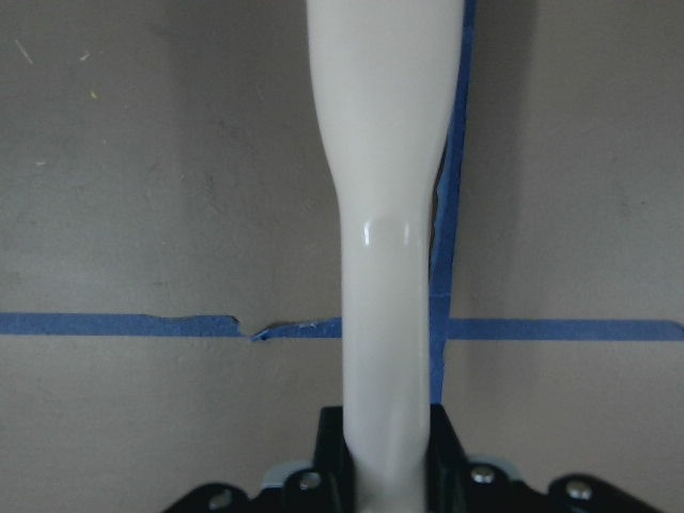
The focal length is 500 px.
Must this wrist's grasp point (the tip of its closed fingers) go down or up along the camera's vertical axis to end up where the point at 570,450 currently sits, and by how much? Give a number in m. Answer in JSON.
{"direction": "down", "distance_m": 0.032}

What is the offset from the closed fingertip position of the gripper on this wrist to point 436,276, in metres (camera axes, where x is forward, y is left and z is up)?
(0.043, -0.026, 0.050)

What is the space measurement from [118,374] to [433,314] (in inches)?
5.43

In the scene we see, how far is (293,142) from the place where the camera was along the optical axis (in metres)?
0.187

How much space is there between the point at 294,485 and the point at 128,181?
13.4 cm

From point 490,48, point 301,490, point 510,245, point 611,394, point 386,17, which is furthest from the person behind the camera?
point 611,394

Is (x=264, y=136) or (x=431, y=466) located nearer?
(x=431, y=466)

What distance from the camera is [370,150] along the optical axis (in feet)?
0.445

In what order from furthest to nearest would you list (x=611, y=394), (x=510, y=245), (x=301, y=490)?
(x=611, y=394) > (x=510, y=245) > (x=301, y=490)

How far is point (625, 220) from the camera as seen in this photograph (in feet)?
0.648

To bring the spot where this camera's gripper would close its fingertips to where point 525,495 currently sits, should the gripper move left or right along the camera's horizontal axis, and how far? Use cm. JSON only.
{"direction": "right", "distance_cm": 2.8}

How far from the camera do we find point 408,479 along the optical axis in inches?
5.40

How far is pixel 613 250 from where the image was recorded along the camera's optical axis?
7.92 inches

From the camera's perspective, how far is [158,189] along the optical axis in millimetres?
191

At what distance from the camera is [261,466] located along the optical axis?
23.0cm

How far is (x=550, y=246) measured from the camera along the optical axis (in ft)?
0.657

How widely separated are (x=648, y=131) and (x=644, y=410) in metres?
0.125

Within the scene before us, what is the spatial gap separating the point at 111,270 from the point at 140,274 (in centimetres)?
1.2

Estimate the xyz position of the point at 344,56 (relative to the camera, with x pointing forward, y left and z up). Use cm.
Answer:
(13.4, 0.0, 5.5)

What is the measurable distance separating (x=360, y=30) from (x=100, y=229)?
5.06 inches

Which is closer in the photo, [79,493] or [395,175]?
[395,175]

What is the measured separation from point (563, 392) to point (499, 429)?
0.033 m

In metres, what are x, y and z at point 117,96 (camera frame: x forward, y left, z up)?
(0.181, 0.083, 0.059)

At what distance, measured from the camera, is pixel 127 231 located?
0.643 feet

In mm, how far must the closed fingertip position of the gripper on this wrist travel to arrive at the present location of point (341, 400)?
62

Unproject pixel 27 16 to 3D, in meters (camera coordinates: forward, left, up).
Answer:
(0.173, 0.111, 0.085)
